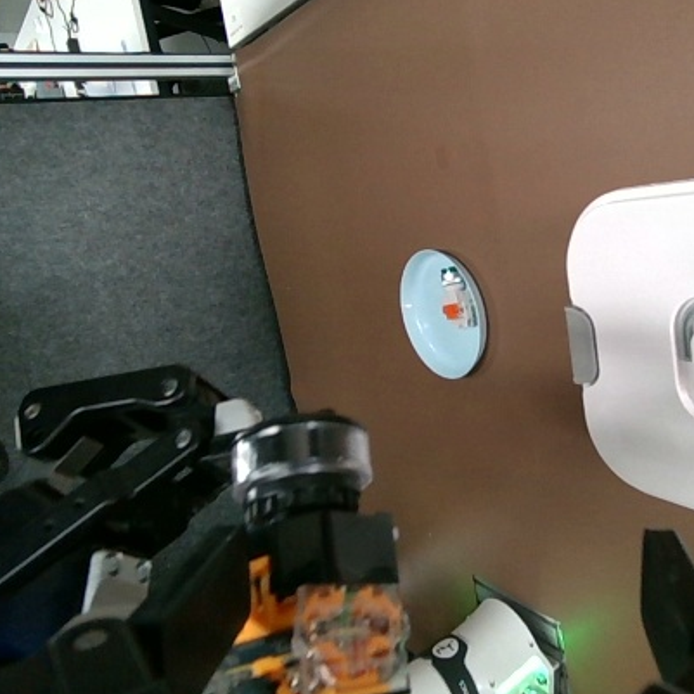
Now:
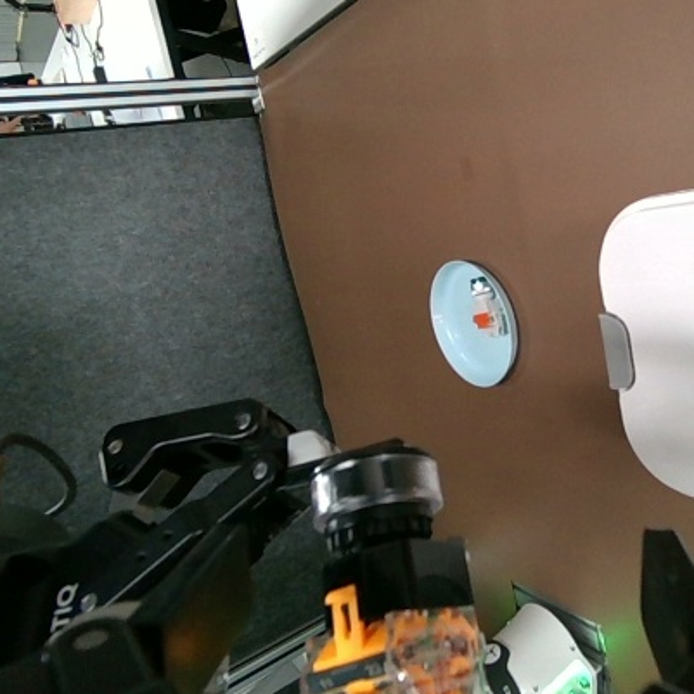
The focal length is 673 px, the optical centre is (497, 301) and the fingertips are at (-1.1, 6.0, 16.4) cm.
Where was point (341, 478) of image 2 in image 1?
[263, 445]
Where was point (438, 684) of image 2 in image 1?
[352, 663]
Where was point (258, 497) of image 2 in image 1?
[180, 467]
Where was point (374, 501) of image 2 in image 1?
[297, 469]
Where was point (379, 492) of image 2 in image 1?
[303, 460]
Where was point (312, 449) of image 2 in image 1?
[240, 418]
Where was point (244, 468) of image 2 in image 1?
[167, 436]
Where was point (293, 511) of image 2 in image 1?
[219, 484]
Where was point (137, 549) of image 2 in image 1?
[45, 518]
